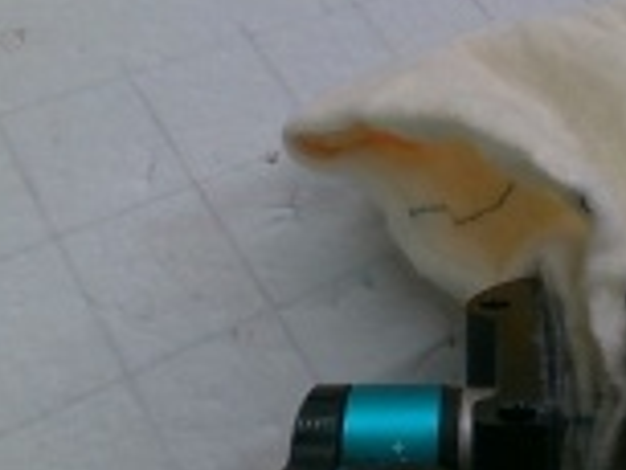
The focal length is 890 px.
### How far is pixel (566, 67) located from pixel (345, 247) (inches)? A rough figure will do.
2 in

### Depth of pixel (566, 67) from the viewer (inches)? A rough figure will do.
6 in

### For pixel (460, 329) and pixel (525, 47), whose distance to the camera is larger?
Pixel (525, 47)

### How far is pixel (501, 173) from me, looking through this camera (inches)? A rough figure will do.
5 in

### how far is pixel (161, 279) from pixel (570, 222) in real life
Measure in inches. A rough figure will do.
2 in

### Give me the depth of pixel (345, 247). Measure in inches. A rough figure will do.
5 in

### At what distance from the camera does pixel (570, 222) appear (inches)? A rough figure will do.
4 in

### Camera-to-pixel (161, 279) range (inches)? A rough figure will do.
5 in

